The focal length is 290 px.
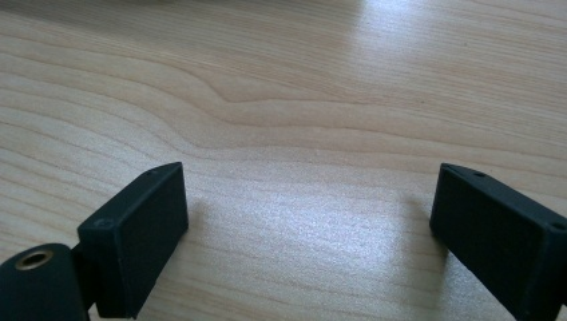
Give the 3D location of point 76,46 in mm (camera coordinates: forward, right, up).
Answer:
(143, -102, 57)

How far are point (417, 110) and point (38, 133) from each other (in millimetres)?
160

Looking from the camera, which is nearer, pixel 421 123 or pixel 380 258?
pixel 380 258

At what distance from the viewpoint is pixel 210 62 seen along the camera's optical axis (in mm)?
138

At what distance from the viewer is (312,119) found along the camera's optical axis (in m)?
0.123

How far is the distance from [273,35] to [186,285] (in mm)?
119

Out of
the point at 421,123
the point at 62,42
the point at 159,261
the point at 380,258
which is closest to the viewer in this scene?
the point at 159,261

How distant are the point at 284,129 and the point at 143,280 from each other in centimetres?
7.5

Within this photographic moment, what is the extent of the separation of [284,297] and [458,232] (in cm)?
5.4

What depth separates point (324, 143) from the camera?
117 mm

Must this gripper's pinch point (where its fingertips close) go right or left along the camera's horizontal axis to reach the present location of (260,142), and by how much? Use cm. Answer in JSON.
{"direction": "left", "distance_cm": 1.8}

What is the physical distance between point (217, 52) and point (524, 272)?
0.137 meters

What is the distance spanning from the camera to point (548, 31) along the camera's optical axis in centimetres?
14.8

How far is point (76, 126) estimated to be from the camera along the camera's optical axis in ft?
0.396

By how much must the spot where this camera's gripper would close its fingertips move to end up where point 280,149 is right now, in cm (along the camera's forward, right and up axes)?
(0.4, -1.0, 1.1)

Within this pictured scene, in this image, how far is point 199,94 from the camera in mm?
129

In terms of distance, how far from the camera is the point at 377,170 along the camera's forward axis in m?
0.112

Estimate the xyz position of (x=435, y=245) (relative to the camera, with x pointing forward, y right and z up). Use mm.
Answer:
(98, 52, -29)

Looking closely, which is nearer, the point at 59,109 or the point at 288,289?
the point at 288,289

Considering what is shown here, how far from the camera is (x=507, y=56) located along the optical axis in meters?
0.140

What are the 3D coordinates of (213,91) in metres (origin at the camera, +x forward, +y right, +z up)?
(0.130, -0.031, 0.031)

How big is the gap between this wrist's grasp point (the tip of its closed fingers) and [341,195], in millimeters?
15

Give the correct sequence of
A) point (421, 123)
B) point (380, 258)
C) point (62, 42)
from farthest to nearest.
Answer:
point (62, 42) > point (421, 123) > point (380, 258)

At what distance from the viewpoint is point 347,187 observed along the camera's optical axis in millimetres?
108

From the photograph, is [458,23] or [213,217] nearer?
[213,217]

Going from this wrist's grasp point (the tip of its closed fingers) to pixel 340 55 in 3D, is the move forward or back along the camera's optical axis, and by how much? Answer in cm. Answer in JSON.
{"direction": "forward", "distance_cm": 2.8}
